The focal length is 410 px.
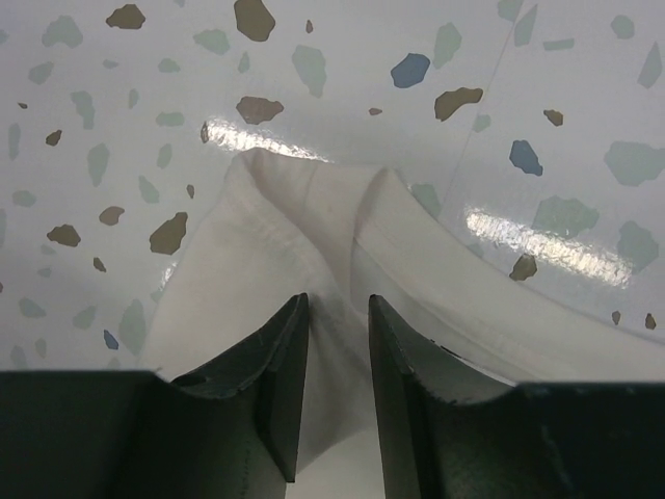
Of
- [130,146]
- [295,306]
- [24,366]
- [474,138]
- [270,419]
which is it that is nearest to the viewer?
[270,419]

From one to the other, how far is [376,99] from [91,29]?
0.138 metres

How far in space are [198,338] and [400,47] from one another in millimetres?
151

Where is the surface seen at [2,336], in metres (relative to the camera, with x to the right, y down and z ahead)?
(-0.180, 0.043, 0.215)

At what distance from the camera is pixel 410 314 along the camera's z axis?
16.7cm

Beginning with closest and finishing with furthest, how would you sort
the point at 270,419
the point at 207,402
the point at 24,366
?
the point at 207,402, the point at 270,419, the point at 24,366

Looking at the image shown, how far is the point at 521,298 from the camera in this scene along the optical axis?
16.0 cm

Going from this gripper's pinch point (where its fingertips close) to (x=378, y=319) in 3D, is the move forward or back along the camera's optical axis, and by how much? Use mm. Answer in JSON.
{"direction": "back", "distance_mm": 31}

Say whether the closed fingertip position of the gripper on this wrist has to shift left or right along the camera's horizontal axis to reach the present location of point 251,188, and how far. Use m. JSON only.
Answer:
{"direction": "left", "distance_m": 0.035}

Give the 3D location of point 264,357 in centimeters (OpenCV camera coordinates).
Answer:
(-1.6, 2.2, 8.8)

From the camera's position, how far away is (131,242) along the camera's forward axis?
194mm

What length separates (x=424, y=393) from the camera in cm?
6.4

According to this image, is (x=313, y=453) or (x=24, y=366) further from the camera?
(x=24, y=366)

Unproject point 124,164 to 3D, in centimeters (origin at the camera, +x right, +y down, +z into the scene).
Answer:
(-10.2, -4.3, 19.1)

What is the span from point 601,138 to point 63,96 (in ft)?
0.775

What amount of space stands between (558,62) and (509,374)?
0.396 ft

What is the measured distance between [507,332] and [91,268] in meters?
0.194

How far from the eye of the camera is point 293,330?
0.108m

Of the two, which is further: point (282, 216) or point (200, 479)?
point (282, 216)

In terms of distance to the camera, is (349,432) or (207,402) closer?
(207,402)

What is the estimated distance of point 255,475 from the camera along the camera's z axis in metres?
0.068

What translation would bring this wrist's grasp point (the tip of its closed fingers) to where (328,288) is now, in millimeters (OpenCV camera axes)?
(-3, -5, 17)

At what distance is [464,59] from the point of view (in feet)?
0.517

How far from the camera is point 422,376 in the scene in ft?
0.249

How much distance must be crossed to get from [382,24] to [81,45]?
14.1 cm

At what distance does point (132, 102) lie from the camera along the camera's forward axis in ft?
0.613

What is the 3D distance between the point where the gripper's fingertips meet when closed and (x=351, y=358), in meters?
0.033
